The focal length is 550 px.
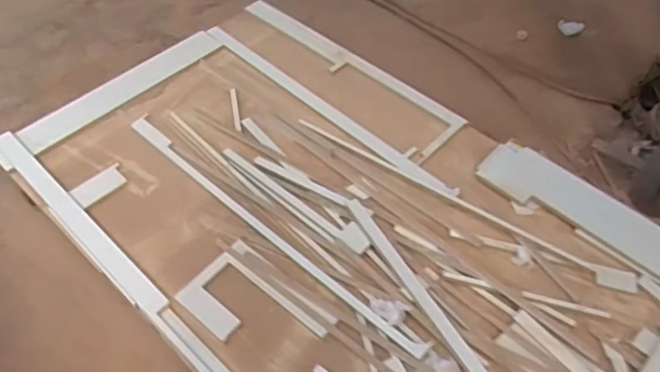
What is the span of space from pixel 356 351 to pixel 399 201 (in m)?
0.489

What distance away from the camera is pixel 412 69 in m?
2.336

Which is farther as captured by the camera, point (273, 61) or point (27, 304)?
point (273, 61)

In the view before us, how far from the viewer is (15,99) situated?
2045mm

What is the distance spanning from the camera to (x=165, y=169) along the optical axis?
173.0cm

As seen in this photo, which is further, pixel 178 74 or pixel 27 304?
pixel 178 74

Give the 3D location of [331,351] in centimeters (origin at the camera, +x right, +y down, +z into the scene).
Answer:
(0.3, 41.8, 138.6)

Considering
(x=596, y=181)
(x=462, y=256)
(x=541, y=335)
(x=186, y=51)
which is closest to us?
(x=541, y=335)

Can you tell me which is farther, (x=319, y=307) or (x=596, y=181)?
(x=596, y=181)

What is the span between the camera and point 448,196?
1.670 m

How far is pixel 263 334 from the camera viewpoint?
1420mm

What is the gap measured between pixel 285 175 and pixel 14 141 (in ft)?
2.856

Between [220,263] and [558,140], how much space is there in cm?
123.7

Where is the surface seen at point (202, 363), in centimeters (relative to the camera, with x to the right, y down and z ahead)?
(-31.4, 43.9, 135.7)

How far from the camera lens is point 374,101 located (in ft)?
6.415

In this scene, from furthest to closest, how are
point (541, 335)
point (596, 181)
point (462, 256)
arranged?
point (596, 181), point (462, 256), point (541, 335)

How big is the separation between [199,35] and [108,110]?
45.7 cm

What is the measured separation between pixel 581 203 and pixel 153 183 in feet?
4.237

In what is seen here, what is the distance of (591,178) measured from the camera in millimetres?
1863

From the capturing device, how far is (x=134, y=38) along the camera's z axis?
227.2cm

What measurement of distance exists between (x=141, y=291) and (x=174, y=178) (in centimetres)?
39.6

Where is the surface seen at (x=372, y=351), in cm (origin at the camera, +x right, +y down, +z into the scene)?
(10.7, 41.5, 138.4)

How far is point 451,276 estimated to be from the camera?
149.7 cm
